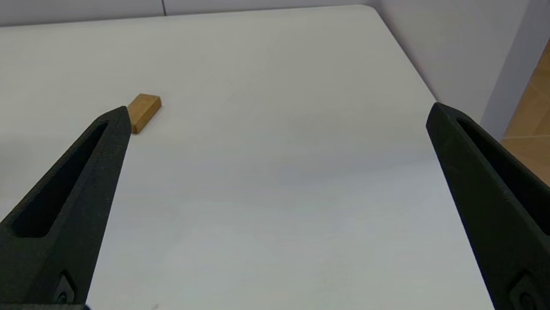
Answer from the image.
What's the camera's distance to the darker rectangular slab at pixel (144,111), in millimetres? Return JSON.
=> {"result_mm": 431}
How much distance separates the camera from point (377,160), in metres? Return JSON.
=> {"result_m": 0.385}
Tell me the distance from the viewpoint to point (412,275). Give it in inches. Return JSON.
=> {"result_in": 11.6}
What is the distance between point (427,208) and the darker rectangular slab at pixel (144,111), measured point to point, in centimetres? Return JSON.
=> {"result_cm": 30.8}
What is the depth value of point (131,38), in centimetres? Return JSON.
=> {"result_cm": 61.6}
